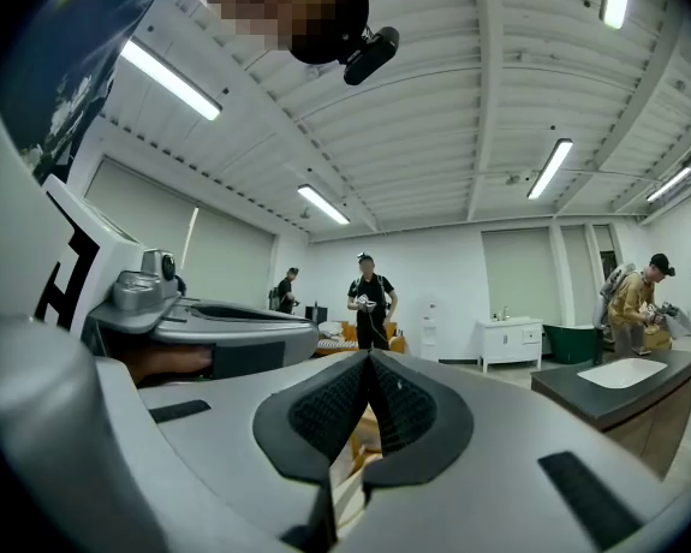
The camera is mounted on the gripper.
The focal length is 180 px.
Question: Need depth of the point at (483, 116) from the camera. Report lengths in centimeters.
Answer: From the viewpoint of this photo, the point at (483, 116) is 100.7 cm away.

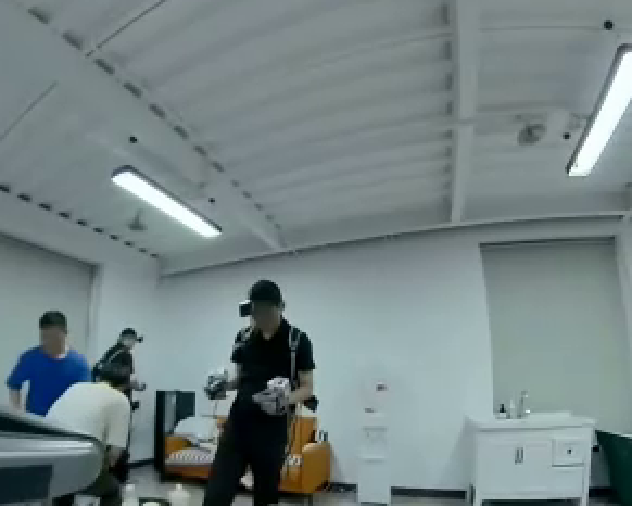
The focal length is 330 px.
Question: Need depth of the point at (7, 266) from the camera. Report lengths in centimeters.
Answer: From the viewpoint of this photo, the point at (7, 266) is 256.6 cm away.

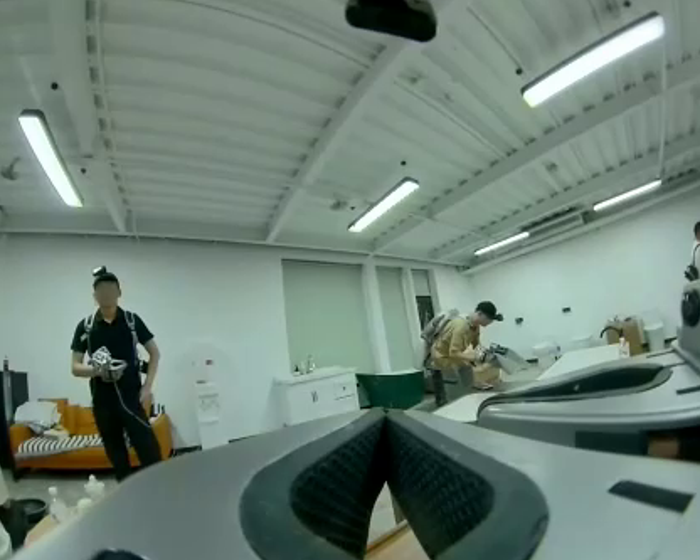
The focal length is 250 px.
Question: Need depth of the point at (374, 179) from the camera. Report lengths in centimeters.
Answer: From the viewpoint of this photo, the point at (374, 179) is 274.4 cm away.

